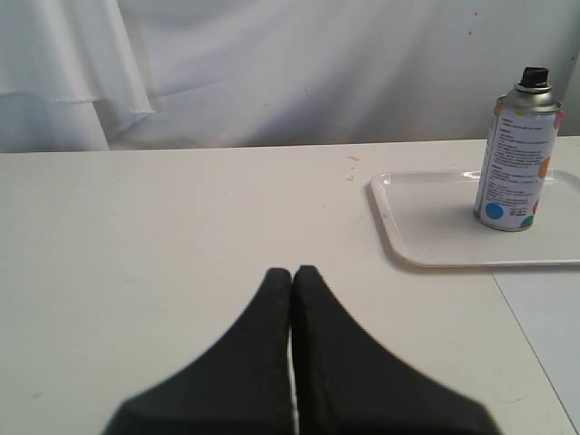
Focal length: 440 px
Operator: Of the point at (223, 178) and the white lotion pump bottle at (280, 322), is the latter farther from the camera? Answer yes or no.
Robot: not in this picture
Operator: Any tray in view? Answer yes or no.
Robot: yes
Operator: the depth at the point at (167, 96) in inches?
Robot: 31.6
